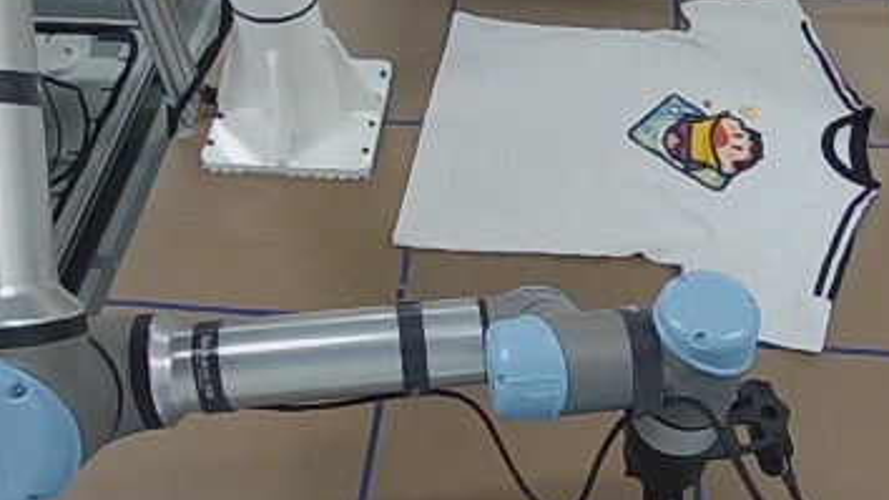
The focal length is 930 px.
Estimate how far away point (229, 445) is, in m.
1.146
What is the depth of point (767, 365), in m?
1.219
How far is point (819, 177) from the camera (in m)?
1.415
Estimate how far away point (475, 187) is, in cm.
140.2
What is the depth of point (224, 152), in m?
1.430
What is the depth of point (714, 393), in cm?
69.1
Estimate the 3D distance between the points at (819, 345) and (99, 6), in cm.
108.8
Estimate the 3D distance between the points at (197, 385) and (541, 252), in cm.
67.7
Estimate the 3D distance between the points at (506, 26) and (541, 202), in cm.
44.1
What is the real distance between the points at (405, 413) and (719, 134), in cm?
69.7
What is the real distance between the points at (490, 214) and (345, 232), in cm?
21.5
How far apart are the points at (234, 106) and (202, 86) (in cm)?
6.2
